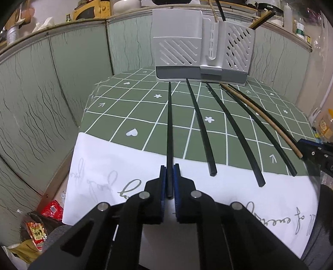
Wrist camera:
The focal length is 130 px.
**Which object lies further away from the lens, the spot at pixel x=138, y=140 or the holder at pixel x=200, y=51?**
the holder at pixel x=200, y=51

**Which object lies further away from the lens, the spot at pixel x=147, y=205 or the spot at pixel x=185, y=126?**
the spot at pixel x=185, y=126

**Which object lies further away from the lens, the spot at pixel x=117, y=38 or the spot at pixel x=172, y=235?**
the spot at pixel x=117, y=38

